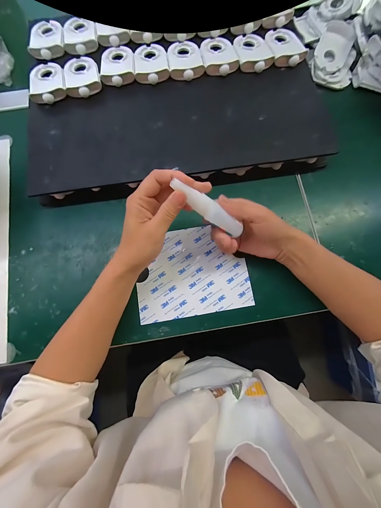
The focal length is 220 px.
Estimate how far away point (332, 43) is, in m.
0.381
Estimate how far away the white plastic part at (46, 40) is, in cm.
38.1
